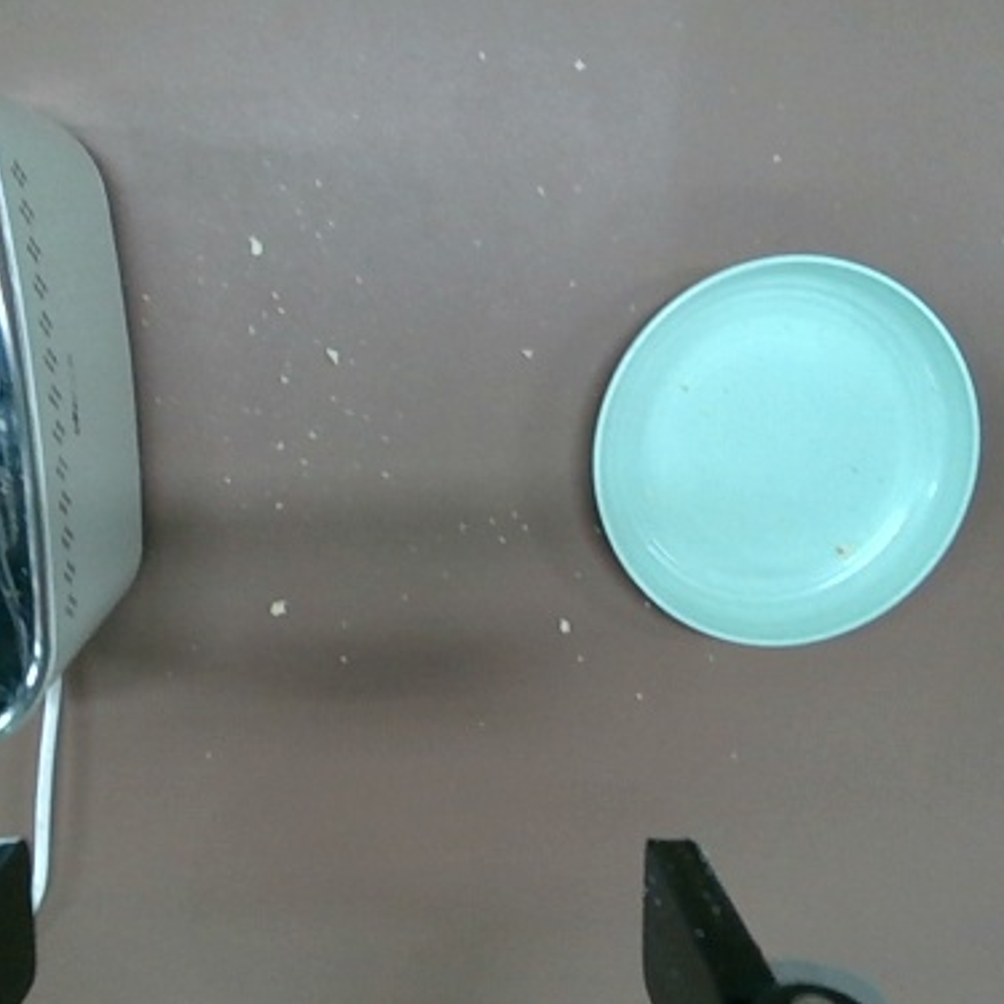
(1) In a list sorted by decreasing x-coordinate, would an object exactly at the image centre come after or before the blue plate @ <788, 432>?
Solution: After
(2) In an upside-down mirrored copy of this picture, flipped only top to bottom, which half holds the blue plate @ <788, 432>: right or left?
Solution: Right
